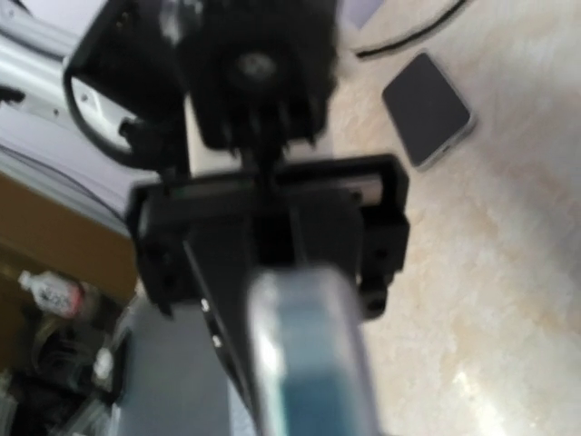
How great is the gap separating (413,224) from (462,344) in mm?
121

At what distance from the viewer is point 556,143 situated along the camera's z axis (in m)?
0.293

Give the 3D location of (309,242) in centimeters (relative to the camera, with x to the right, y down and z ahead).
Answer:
(0.7, 0.7, 13.7)

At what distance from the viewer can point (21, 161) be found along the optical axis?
0.741 meters

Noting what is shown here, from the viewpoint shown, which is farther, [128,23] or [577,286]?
[577,286]

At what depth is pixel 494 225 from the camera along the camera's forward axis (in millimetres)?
309

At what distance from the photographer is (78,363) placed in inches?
127.66

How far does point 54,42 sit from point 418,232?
12.17 inches

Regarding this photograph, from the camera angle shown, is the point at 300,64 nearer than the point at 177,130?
Yes

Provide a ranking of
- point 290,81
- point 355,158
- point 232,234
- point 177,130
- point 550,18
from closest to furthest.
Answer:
1. point 290,81
2. point 232,234
3. point 355,158
4. point 177,130
5. point 550,18

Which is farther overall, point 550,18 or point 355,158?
point 550,18

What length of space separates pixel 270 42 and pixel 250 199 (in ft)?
0.209

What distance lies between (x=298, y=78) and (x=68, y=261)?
1686mm

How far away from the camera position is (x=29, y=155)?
2.446 feet

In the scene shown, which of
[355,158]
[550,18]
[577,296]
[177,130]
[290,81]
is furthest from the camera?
[550,18]

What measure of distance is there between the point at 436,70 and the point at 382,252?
12.64 inches

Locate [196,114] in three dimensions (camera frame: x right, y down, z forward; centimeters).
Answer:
(-2.2, -2.5, 11.2)

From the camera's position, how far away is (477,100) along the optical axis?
1.247 feet

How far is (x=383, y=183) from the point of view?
0.166m

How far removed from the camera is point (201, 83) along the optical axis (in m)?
0.101

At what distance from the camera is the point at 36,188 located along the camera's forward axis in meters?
0.771

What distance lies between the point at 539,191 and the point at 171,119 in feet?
0.787

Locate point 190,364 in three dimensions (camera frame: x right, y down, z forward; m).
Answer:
(-0.127, 0.193, 0.591)
